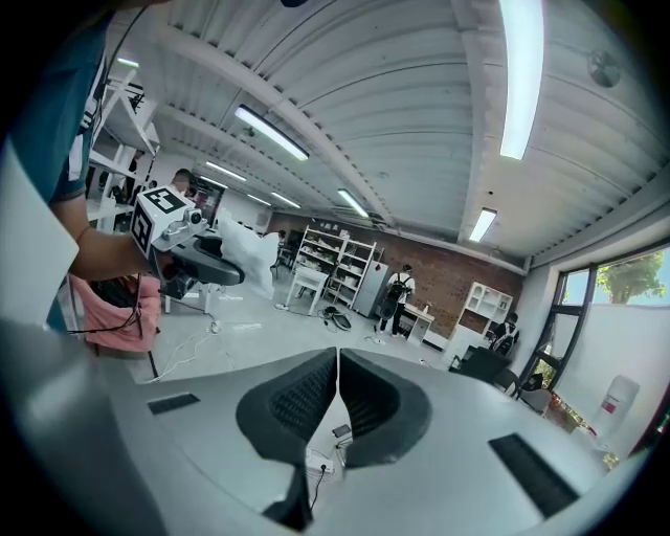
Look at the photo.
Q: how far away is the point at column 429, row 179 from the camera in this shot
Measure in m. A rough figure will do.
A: 2.28 m
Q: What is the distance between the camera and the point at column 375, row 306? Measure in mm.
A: 4862 mm
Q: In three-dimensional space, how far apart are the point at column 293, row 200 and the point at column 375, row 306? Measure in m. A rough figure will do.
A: 5.66 m
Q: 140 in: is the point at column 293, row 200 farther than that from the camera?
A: yep
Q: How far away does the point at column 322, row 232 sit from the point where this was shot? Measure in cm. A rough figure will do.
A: 620 cm
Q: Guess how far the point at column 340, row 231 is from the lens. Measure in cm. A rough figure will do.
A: 595 cm
